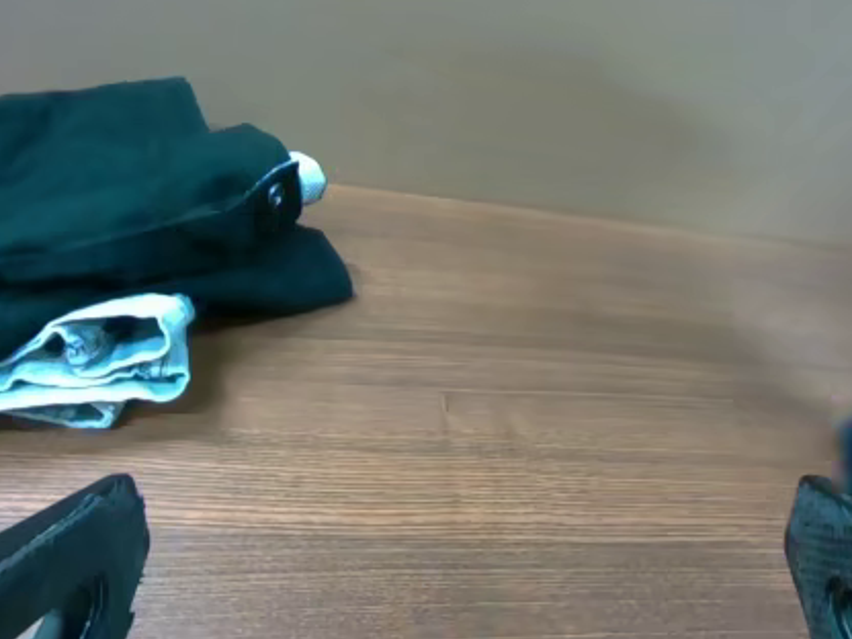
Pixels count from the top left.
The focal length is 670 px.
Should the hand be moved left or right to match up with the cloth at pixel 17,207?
For the cloth at pixel 17,207, it's left.
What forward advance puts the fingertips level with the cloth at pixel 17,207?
23.4 cm along the approach axis.
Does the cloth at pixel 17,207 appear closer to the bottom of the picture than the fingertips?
No.
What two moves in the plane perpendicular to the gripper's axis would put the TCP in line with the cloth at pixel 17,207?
Move the gripper 22.4 cm left and 4.1 cm down.
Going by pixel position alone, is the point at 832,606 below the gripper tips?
Yes.
